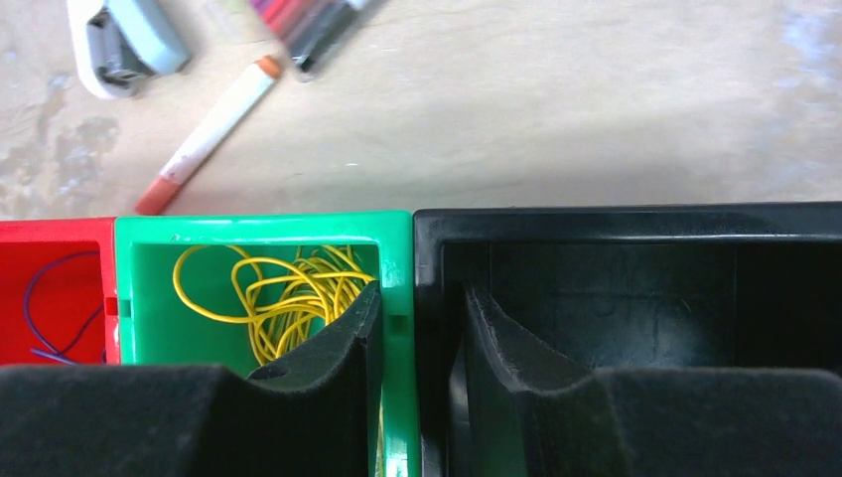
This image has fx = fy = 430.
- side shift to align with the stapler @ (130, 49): left by 167 millimetres
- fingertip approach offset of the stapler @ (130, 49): 156 millimetres
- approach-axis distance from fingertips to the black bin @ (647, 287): 17 millimetres
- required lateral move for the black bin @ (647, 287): right
